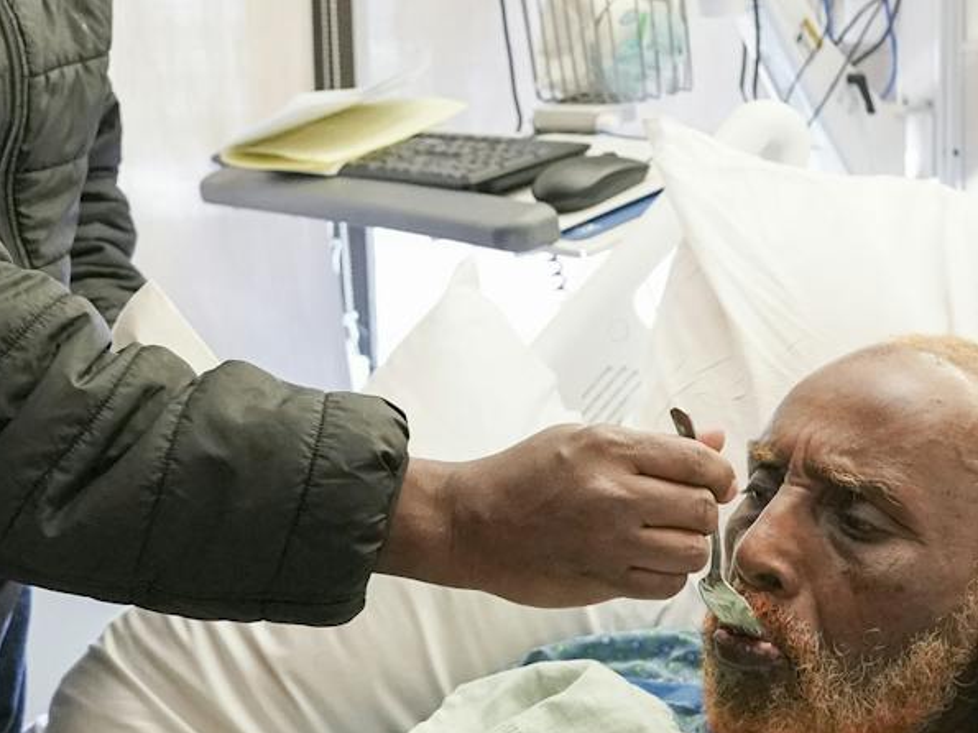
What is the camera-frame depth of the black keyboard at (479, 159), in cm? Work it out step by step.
Edge pixels: (340, 172), (587, 145)
Real size across the line of sight ≈ 29.3 cm
Apparent size = √((587 - 340)² + (172 - 145)²) = 248 px
Focal length ≈ 1880 px
Depth = focal length · real size / apparent size = 1880 · 29.3 / 248 = 222.1 cm
